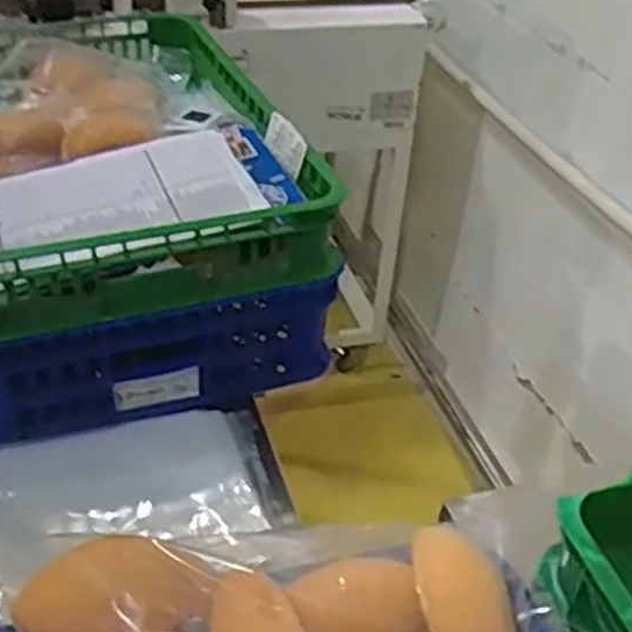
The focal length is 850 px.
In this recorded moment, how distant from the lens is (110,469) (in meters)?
0.797

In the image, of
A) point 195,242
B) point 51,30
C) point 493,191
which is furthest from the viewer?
point 493,191

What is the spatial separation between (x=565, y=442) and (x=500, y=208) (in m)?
0.587

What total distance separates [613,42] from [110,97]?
0.966m

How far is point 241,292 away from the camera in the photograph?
851 millimetres

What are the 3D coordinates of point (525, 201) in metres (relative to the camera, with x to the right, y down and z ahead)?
(0.474, -0.257, 1.952)

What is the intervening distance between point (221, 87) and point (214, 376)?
391 millimetres

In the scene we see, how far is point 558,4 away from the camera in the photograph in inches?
66.23

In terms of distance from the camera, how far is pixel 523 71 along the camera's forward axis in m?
1.789

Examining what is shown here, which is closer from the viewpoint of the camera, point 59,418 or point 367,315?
point 59,418

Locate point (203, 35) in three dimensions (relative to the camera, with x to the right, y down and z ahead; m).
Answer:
(-0.144, -0.358, 1.107)

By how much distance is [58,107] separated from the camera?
3.416 feet

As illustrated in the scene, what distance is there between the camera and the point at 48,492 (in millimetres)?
766

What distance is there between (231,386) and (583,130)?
3.410 ft

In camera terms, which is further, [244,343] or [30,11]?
[30,11]

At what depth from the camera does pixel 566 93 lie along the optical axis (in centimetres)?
168.4

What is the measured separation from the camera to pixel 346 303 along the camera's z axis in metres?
2.331

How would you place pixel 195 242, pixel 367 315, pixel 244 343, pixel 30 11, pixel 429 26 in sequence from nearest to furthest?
pixel 195 242 → pixel 244 343 → pixel 30 11 → pixel 429 26 → pixel 367 315

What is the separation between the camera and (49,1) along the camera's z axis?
144.2 cm

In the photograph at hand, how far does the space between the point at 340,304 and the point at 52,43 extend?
129.9 centimetres

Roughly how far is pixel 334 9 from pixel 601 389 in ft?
3.158

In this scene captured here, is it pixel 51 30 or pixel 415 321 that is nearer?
pixel 51 30

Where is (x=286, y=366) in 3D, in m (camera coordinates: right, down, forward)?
(-0.033, 0.057, 0.945)
